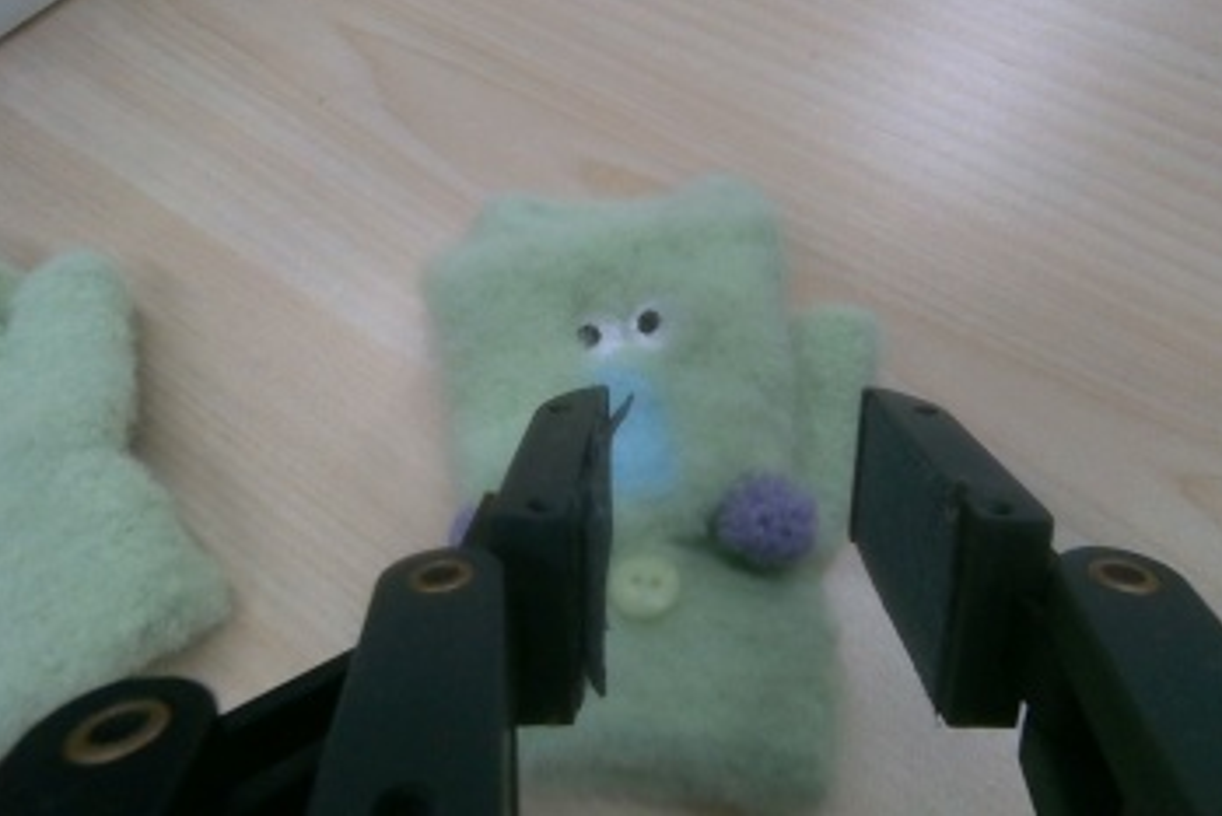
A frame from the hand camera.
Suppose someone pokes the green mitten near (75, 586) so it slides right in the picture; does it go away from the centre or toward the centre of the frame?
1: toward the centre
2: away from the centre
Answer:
1
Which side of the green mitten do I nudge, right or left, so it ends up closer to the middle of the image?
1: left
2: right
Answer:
1
